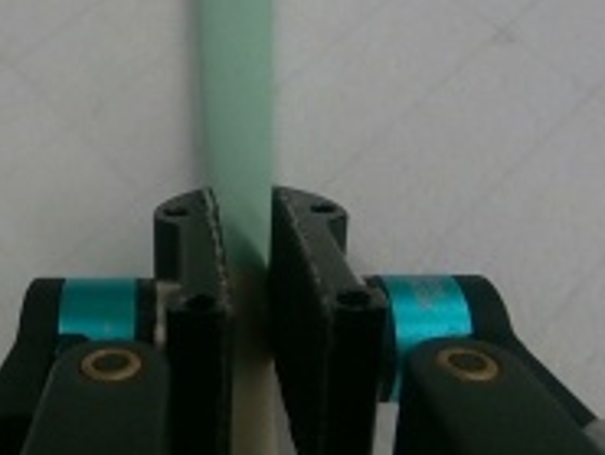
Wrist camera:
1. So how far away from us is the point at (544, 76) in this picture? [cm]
13.6 centimetres
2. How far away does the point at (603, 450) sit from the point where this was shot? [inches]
2.7 inches
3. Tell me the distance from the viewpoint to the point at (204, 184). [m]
0.115 metres
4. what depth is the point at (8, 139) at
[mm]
120 millimetres
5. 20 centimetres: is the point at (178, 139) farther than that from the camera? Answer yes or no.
no
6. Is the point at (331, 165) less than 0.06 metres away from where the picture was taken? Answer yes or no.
no
